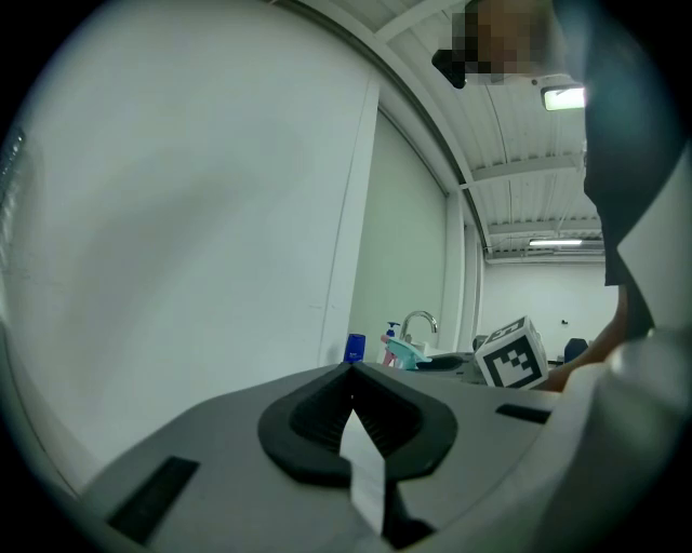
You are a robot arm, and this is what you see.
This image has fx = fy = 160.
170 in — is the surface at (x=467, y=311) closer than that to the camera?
yes
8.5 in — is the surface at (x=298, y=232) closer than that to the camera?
no
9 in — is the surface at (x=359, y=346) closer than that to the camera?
no
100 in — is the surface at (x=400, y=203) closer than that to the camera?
yes
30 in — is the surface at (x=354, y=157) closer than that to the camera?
yes
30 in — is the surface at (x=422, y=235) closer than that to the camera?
no
